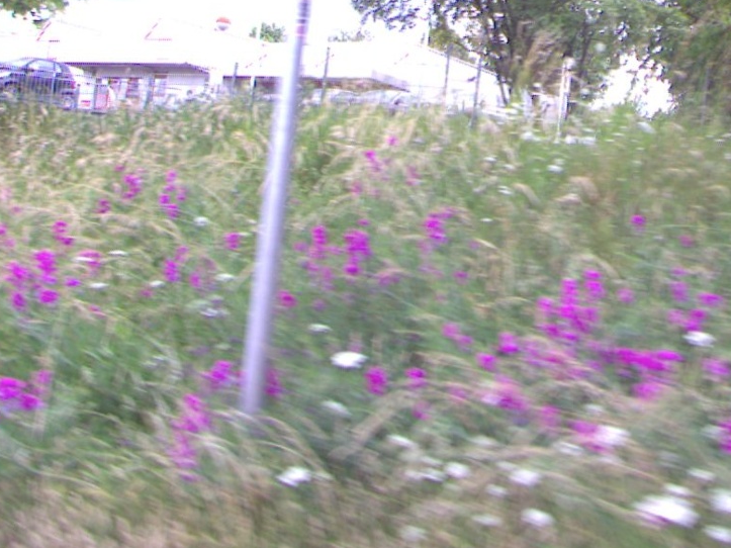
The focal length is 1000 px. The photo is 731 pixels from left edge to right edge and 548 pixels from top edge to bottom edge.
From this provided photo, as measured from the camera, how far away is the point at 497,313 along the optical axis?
4.46 m

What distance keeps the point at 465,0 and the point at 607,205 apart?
33.2 feet

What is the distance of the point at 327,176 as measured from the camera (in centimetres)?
728

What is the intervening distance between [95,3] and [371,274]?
6.49 meters

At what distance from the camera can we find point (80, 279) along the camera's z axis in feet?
15.3

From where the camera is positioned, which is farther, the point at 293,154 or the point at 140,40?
the point at 140,40

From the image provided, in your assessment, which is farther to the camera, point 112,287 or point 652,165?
point 652,165

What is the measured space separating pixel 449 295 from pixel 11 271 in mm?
1780

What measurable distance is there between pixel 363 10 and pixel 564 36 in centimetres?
378

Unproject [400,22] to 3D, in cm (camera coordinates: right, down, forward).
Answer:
(55, -371, 1521)

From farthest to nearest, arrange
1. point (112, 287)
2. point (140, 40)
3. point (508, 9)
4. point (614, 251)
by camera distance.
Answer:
1. point (140, 40)
2. point (508, 9)
3. point (614, 251)
4. point (112, 287)

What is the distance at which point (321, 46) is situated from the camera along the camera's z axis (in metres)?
53.2

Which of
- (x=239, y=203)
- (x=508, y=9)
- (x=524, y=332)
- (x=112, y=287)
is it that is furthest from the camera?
(x=508, y=9)

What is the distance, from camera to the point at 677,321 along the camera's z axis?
4.23 meters

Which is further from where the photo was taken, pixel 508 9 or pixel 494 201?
pixel 508 9

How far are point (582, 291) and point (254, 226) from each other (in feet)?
8.92

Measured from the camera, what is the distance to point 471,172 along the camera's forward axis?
7010 millimetres

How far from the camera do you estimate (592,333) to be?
4.01m

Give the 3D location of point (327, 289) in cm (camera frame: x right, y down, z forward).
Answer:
(-15, 6, 451)

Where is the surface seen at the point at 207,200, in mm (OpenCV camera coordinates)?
(-877, -413, 5885)

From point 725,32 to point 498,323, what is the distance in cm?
1501

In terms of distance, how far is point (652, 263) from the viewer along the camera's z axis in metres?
5.05

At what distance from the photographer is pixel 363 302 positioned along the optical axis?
4.50m
